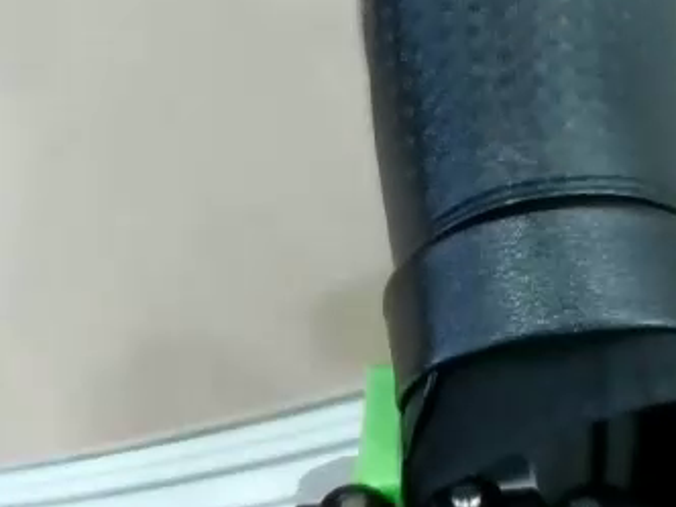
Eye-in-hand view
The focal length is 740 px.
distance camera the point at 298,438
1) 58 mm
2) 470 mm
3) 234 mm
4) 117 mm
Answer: 2
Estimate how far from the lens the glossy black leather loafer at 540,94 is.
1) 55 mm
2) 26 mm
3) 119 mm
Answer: 3
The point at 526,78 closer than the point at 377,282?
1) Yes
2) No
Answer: 1
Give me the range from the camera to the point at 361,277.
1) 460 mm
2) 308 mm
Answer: 2
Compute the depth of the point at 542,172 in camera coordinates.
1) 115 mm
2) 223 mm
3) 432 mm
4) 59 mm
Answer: 1
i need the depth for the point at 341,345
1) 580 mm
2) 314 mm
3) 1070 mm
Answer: 2
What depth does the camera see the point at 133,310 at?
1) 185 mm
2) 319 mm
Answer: 2
